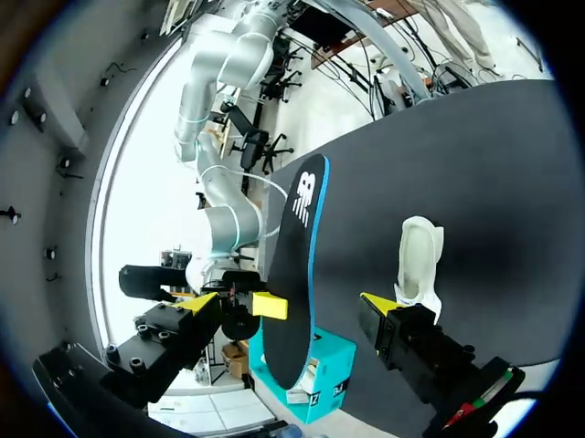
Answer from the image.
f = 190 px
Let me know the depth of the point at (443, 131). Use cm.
Close to 33.0 centimeters.
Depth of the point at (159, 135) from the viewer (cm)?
Approximately 248.2 centimeters.
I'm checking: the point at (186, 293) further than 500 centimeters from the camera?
no
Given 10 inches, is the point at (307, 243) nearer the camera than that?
yes
